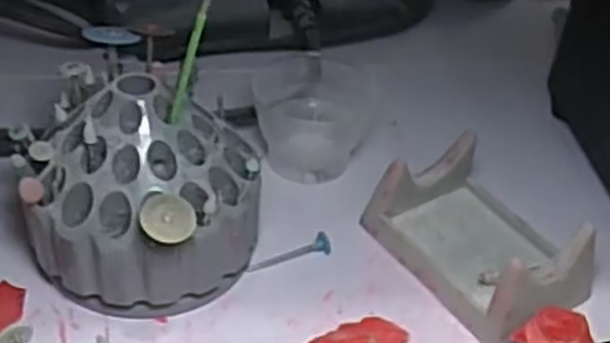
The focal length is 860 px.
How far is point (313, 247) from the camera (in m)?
0.411
